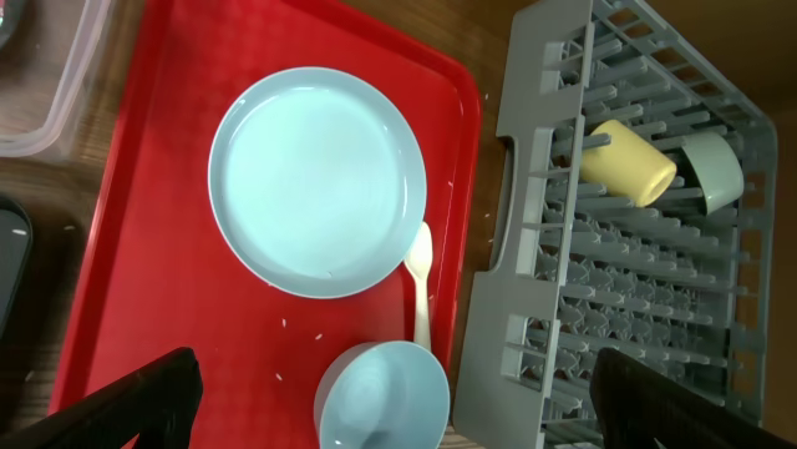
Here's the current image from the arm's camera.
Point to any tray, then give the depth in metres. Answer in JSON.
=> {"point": [151, 187], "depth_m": 0.281}
